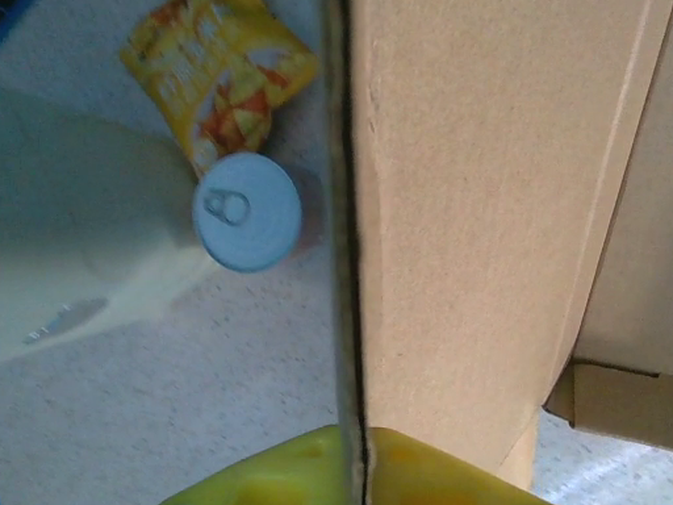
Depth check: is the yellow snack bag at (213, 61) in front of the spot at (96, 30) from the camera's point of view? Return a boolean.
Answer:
True
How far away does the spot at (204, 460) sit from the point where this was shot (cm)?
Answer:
41.8 centimeters.
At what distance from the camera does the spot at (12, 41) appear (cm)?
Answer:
46.4 centimeters.
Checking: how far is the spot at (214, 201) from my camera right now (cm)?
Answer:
33.1 centimeters.
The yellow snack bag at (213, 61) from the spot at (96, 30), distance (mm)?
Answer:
147 millimeters.
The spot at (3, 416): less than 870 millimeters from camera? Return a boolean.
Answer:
True
